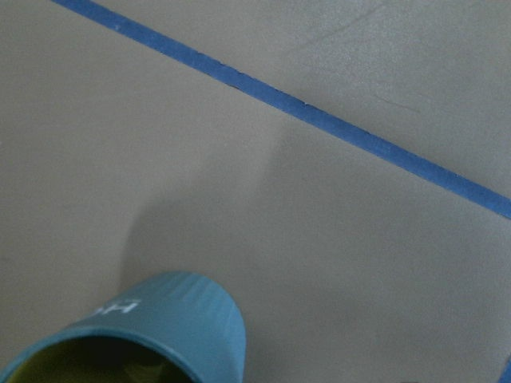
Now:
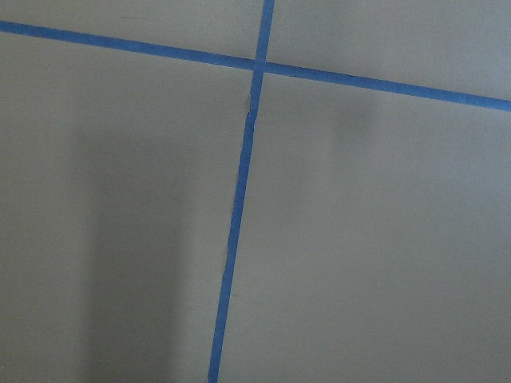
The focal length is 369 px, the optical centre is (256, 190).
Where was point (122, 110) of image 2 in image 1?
[328, 244]
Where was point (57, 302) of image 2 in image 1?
out of view
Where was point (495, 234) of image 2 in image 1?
out of view
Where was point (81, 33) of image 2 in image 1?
[303, 102]
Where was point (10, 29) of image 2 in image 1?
[194, 62]
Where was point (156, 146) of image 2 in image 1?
[365, 319]
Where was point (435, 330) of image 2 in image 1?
out of view
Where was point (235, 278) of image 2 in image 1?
out of view
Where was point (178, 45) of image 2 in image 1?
[455, 167]
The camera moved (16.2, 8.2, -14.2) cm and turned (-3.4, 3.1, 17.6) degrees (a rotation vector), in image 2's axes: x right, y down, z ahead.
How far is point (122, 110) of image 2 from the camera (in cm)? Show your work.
In image 1: (328, 244)
Lens distortion: small
Corrected for the turn = (328, 244) rotated by (3.4, -3.1, -17.6) degrees = (317, 201)
Parallax in x = 317 - 122 = 195 px
Pixels from centre = 317 - 256 = 61 px
Depth = (focal length * move right - pixels from centre * move ahead) / parallax = (369 * 16.2 - 61 * (-14.2)) / 195 = (5977.8 - (-866.2)) / 195 = 6844 / 195 = 35.1 cm
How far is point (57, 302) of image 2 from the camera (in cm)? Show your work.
In image 1: out of view, so can't triangulate
Depth ≈ 36.1 cm
